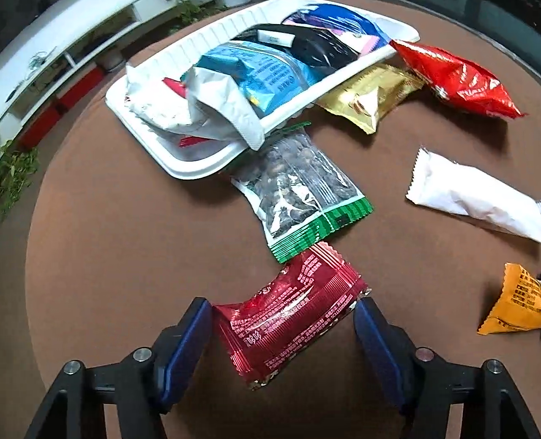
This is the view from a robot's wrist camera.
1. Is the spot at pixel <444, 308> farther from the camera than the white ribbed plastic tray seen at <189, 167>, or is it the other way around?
white ribbed plastic tray seen at <189, 167>
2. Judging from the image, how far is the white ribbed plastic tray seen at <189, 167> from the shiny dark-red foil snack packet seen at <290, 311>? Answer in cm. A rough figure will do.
8
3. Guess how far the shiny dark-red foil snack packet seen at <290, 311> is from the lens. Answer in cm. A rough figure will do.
10
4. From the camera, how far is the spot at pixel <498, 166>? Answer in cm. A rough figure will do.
12
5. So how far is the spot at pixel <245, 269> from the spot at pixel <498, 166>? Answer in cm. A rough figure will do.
17
